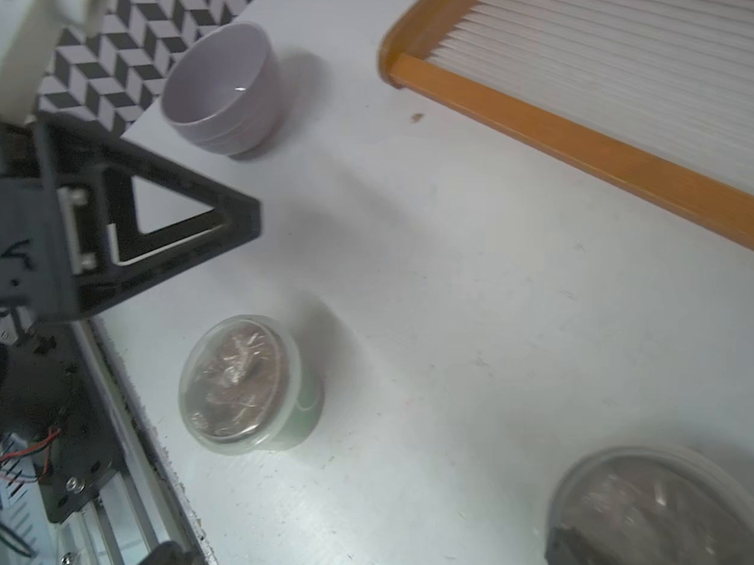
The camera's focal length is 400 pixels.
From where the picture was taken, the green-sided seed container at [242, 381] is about 23.9 centimetres away.
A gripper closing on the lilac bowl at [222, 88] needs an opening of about 10.5 centimetres.
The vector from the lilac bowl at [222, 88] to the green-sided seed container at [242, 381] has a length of 31.7 centimetres.
